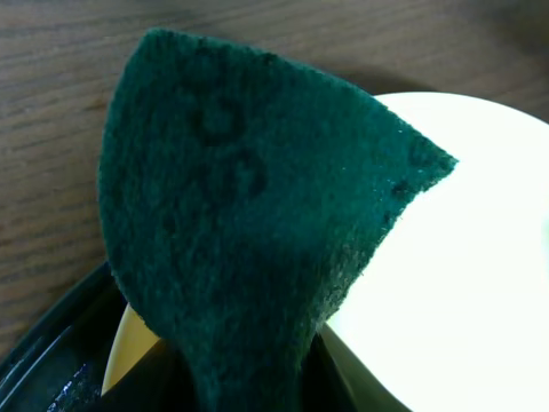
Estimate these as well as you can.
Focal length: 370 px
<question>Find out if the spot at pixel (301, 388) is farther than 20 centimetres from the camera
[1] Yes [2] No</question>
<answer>2</answer>
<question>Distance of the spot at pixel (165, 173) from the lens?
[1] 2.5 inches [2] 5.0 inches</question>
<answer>1</answer>
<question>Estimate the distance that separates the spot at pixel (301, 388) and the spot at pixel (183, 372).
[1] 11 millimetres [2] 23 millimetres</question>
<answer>2</answer>
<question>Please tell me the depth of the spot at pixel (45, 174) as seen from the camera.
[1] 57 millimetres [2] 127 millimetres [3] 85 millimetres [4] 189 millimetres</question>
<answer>2</answer>
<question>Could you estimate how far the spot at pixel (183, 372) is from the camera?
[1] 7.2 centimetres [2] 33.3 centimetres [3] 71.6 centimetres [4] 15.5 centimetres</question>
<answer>1</answer>
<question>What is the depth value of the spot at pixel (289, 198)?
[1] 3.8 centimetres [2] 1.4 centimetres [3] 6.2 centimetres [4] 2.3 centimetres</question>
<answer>3</answer>
